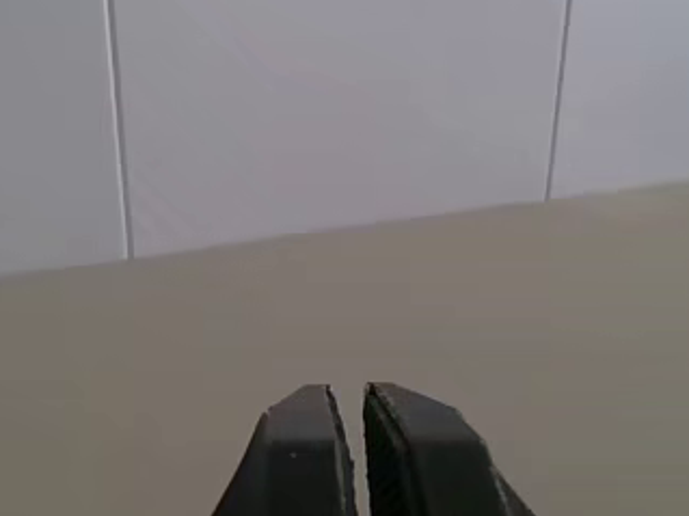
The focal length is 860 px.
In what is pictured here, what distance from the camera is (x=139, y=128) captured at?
621mm

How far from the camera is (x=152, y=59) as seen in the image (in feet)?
2.006

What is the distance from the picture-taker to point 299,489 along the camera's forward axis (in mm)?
72

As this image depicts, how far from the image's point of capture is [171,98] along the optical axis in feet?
2.055

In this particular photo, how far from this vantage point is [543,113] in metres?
0.805

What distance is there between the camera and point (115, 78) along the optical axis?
1.985 ft

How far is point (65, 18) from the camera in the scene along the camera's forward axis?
57.8cm

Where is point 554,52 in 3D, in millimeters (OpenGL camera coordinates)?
(181, 180, -794)

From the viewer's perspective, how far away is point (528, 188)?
2.694 ft

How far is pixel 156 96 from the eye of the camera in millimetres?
620
